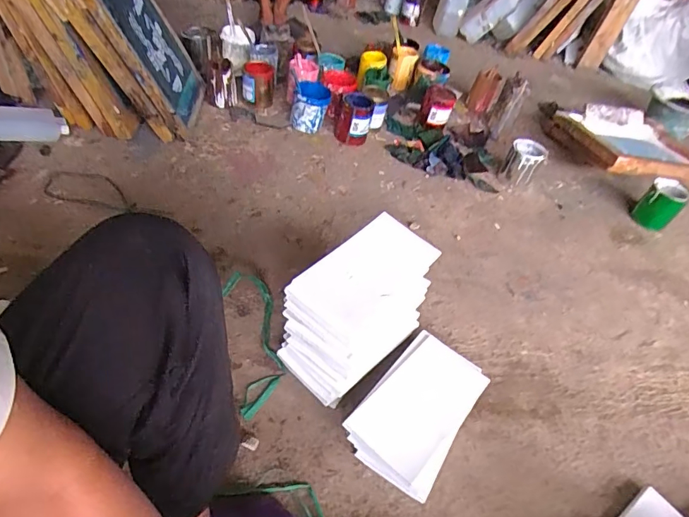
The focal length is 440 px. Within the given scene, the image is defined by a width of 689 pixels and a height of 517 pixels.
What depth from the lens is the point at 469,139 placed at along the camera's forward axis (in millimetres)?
1564

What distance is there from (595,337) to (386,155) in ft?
2.57

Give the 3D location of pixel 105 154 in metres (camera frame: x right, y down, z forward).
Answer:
(-0.711, -0.308, 1.265)

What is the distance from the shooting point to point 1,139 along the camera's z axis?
1.14 m

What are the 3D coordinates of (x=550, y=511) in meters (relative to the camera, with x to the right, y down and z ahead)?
(0.354, 0.439, 0.800)

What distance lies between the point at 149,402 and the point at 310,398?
1.426 feet

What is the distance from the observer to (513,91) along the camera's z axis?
1.54 metres

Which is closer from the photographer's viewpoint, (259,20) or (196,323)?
(196,323)

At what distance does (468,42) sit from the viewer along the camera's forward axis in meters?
2.13

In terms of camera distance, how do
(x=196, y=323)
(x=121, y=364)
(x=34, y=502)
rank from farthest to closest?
(x=196, y=323) > (x=121, y=364) > (x=34, y=502)

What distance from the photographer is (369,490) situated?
0.77m

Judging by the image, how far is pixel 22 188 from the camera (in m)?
1.06

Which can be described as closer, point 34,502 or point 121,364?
point 34,502

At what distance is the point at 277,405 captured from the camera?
32.65 inches

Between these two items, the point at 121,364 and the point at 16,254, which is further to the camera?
the point at 16,254

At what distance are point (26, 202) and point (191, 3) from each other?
1.55 meters

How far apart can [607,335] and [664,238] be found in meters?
0.48

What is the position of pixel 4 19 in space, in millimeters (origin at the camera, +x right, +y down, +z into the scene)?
(-843, -591, 1036)

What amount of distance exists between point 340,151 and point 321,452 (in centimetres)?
94.0

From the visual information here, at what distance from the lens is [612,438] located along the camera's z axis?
916 millimetres

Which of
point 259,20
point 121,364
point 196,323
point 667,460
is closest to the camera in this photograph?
point 121,364

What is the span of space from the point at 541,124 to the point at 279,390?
1386 millimetres

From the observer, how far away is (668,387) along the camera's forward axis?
1019 millimetres
